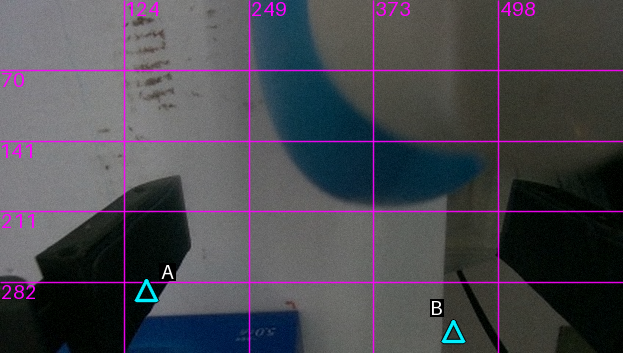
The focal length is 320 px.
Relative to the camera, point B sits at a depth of 110.1 centimeters.
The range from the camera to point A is 7.2 centimeters.
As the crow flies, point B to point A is 126.5 centimeters.
